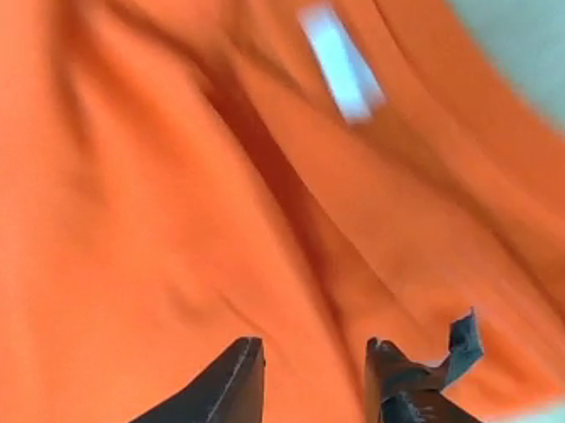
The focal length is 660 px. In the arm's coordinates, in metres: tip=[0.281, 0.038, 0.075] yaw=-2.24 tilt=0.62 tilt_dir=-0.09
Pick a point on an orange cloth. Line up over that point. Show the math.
Orange cloth: at (112, 178)
Spot straight below the gripper: (387, 271)
Error right in the picture ≈ -0.103 m
Error up in the picture ≈ 0.019 m
Picture right, in the arm's axes = (cos(yaw), sin(yaw)) = (cos(-2.24), sin(-2.24)) = (-0.620, -0.784)
Picture up, in the arm's axes = (-sin(yaw), cos(yaw)) = (0.784, -0.620)
Move = error right × picture right + error up × picture up = -0.103 × (-0.620, -0.784) + 0.019 × (0.784, -0.620) = (0.079, 0.069) m
Target = tip + move = (0.281, 0.038) + (0.079, 0.069) = (0.360, 0.107) m
Distance to move = √(0.079² + 0.069²) = 0.105 m
Lined up to begin with (within 0.02 m)? 0.105 ≥ 0.02, so no
